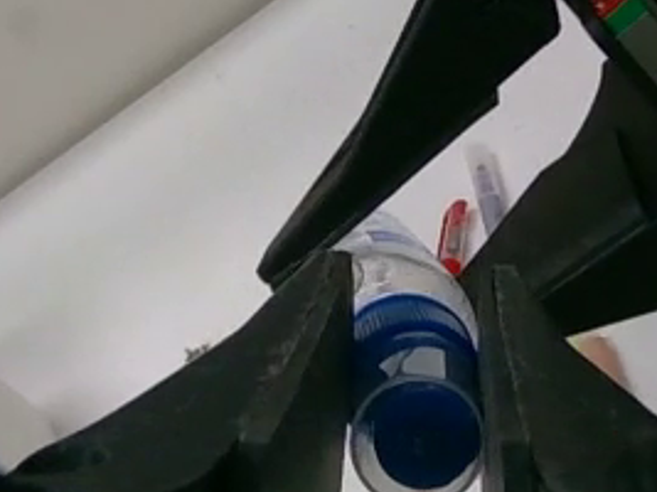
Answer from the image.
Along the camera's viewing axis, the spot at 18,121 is 69.0cm out.
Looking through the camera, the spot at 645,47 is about 17.0cm away.
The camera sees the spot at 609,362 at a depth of 38.4cm.
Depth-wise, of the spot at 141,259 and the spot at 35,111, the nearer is the spot at 141,259.
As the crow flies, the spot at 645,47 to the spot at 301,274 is 8.2cm.
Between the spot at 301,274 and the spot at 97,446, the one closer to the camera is the spot at 97,446.
